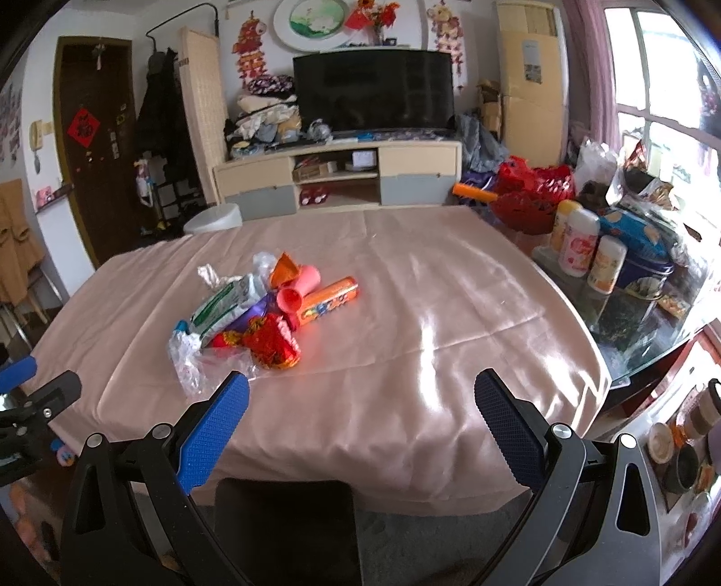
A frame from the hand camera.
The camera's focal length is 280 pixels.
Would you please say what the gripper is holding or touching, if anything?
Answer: The gripper does not appear to be holding anything, as its jaws are open and empty.
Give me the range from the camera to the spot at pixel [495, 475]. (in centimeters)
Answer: It's 22.8 cm away.
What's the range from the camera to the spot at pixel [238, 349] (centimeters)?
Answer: That's 24.8 cm.
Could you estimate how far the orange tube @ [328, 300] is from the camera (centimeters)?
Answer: The camera is 31.6 cm from the orange tube @ [328, 300].
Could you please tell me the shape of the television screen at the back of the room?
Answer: The television screen is rectangular.
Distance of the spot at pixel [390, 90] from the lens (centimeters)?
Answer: It's about 146.7 cm away.
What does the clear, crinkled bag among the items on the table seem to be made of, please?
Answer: It seems to be made of thin, transparent plastic.
